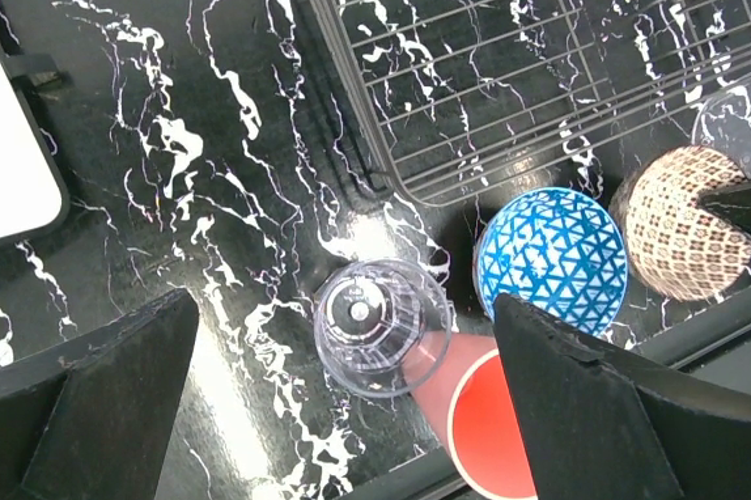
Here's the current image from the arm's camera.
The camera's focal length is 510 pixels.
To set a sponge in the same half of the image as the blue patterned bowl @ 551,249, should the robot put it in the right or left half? Right.
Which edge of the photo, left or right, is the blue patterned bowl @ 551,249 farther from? Left.
